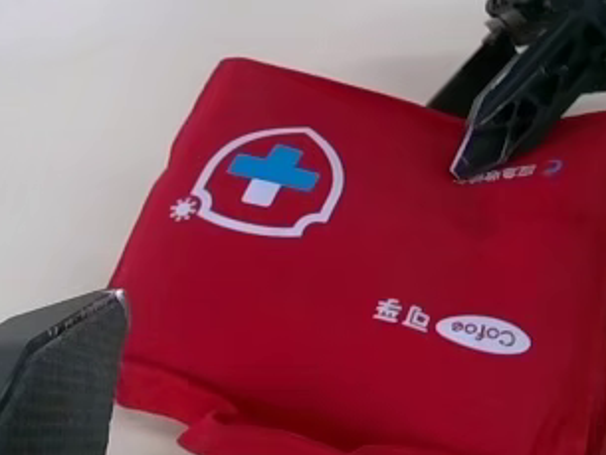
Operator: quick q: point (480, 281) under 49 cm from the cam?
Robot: yes
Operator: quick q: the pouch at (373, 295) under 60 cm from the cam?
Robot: yes
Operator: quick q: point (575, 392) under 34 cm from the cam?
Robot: yes
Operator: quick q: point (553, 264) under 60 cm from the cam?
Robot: yes
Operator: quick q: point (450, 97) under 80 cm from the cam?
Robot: yes
